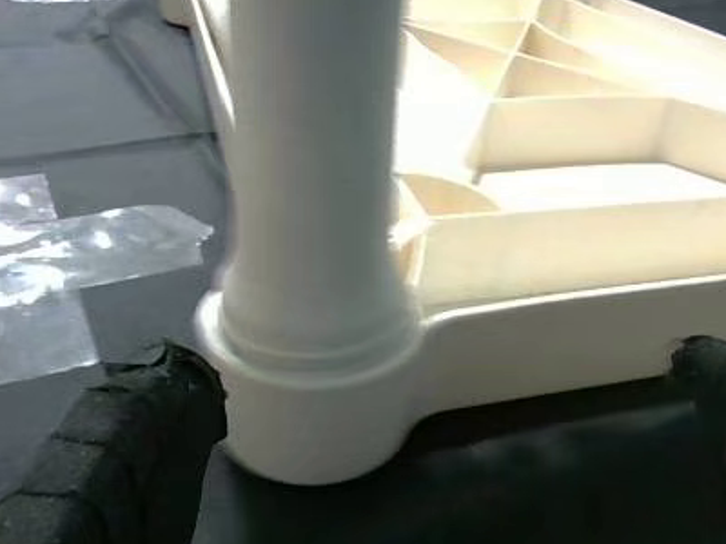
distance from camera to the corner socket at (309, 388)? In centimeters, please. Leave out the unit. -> 17.2
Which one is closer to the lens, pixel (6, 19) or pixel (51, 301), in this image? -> pixel (51, 301)
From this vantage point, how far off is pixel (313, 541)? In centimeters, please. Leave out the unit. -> 17.8
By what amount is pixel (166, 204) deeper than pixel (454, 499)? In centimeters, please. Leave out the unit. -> 13.9
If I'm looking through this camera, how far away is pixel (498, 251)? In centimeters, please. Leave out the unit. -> 23.4
